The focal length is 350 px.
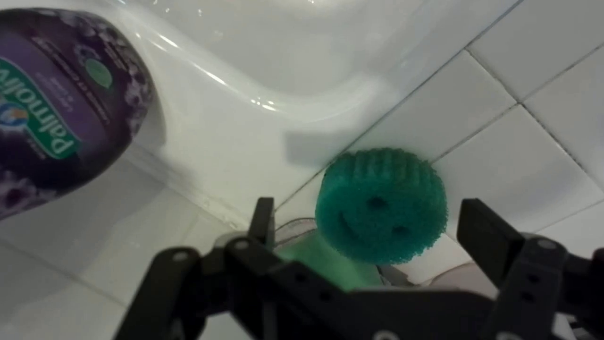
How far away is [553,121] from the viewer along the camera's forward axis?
23.0cm

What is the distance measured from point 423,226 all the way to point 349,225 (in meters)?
0.05

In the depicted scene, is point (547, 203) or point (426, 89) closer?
point (426, 89)

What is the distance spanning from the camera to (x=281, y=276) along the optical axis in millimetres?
91

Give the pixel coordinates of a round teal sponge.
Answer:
(382, 203)

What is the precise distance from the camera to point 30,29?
0.20 meters

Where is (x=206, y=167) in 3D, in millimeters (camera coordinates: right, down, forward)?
(-88, -3, 314)

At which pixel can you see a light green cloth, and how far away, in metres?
(325, 264), 0.320 metres

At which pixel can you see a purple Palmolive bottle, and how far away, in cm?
(71, 108), 20.7 cm

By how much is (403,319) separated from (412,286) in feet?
0.95

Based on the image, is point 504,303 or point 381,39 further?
point 381,39

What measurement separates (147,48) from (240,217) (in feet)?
0.55

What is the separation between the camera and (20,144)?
0.585ft

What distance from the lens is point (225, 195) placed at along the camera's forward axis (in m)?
0.33

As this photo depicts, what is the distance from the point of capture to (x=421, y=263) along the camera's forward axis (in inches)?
12.92

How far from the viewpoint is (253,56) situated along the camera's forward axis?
0.818 feet

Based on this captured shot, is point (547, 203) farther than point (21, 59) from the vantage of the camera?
Yes

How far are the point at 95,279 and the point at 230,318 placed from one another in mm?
104

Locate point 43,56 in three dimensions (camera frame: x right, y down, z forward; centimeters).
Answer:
(-15.1, -6.6, 20.2)

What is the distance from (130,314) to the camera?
84 millimetres
